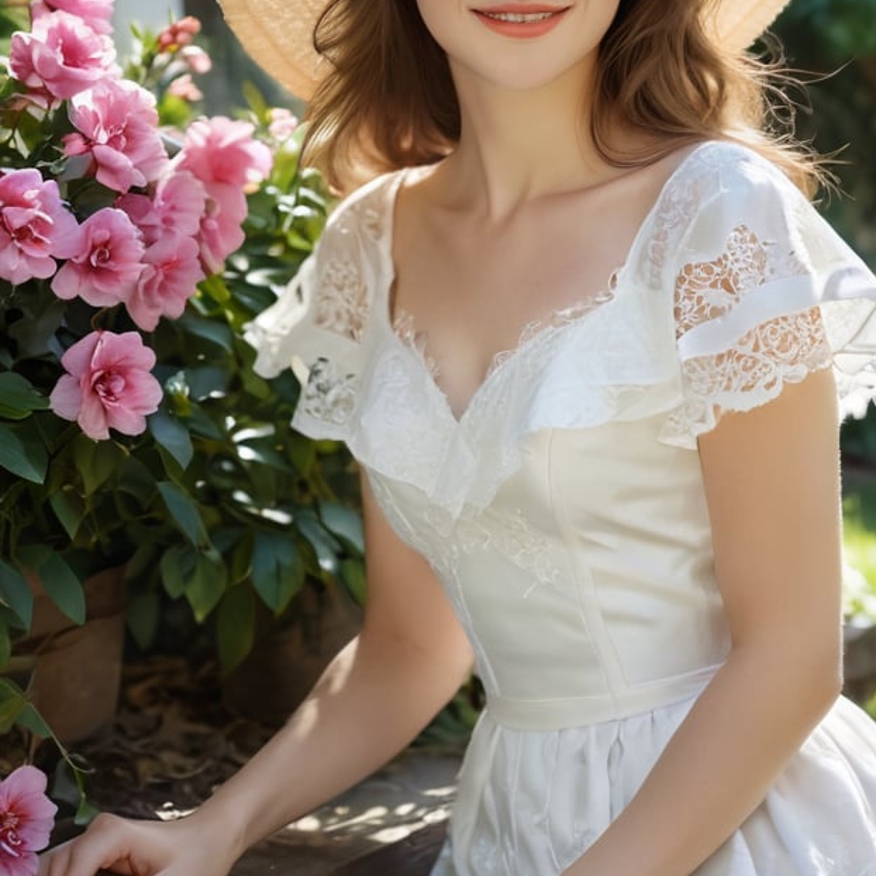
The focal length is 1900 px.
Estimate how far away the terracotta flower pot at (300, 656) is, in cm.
255.7
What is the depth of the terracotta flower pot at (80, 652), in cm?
233.2
